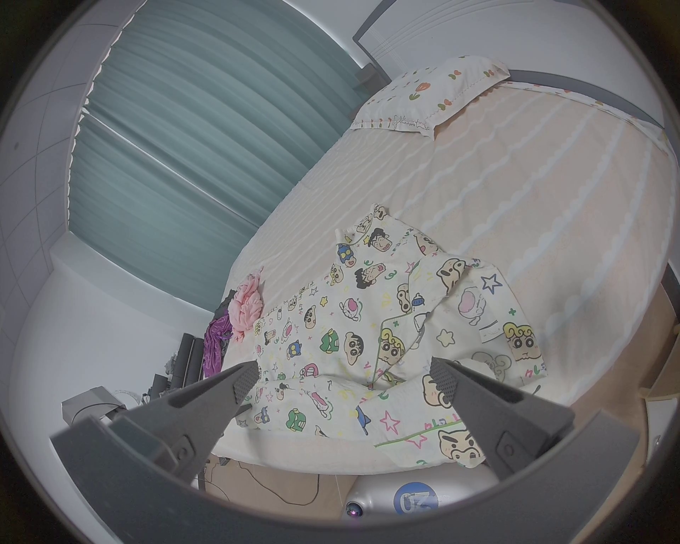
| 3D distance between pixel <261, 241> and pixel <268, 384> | 97.3 cm. |
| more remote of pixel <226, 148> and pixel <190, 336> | Pixel <190, 336>. |
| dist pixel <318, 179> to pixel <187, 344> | 251.1 cm. |
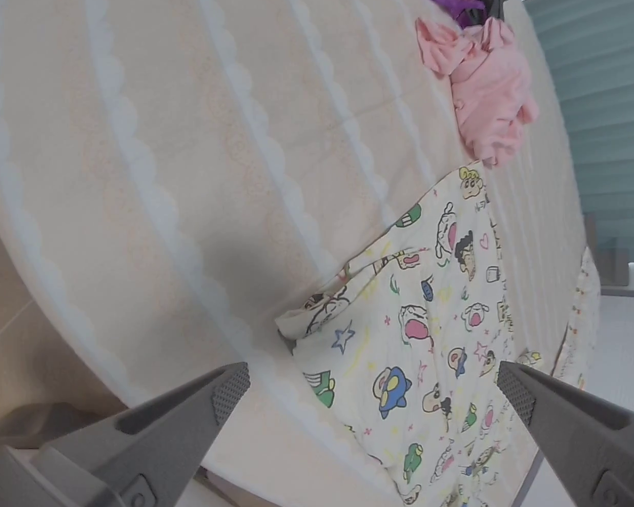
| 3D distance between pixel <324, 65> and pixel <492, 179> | 29.7 cm. |
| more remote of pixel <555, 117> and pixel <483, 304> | Pixel <555, 117>. |
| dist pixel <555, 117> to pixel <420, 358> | 102.7 cm. |
